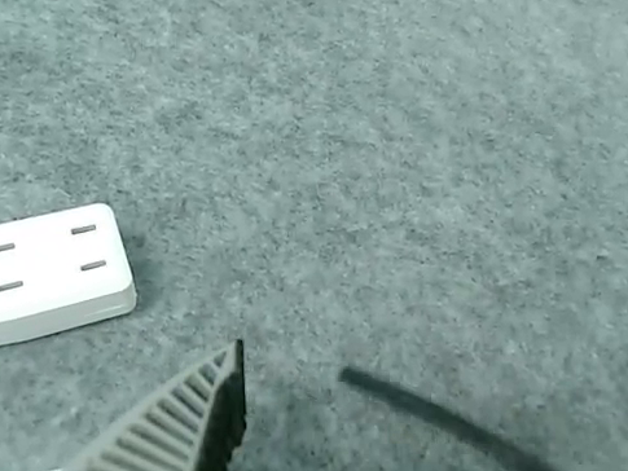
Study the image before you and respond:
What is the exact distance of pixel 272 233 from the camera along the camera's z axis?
210mm

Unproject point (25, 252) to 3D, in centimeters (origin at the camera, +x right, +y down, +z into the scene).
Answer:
(-8.0, 0.5, 16.0)

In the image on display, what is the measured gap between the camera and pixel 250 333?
7.42 inches

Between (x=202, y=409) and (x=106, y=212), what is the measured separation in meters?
0.09

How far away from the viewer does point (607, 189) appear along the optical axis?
10.90 inches

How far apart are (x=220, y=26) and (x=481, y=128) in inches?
4.92

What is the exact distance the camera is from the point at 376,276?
0.700 feet

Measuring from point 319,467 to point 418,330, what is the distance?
6.1 cm

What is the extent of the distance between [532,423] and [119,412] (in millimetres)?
137

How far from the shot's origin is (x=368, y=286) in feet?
0.69

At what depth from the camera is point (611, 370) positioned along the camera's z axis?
22.2 cm

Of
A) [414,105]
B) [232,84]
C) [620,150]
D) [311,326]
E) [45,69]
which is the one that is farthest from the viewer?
[620,150]

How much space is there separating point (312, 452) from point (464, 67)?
0.661ft

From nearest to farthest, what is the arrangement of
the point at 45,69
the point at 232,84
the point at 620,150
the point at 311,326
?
1. the point at 311,326
2. the point at 45,69
3. the point at 232,84
4. the point at 620,150

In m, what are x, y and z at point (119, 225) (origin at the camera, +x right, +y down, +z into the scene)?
(-0.065, -0.003, 0.195)

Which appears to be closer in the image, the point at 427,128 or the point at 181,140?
the point at 181,140

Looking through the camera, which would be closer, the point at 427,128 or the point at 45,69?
the point at 45,69

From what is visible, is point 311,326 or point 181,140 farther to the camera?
point 181,140

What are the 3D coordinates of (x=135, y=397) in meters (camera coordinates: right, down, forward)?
(-0.052, 0.047, 0.168)

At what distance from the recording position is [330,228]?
21.8 cm

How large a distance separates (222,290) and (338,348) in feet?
0.14

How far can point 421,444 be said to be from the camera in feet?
0.61

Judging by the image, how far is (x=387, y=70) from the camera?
27.2cm
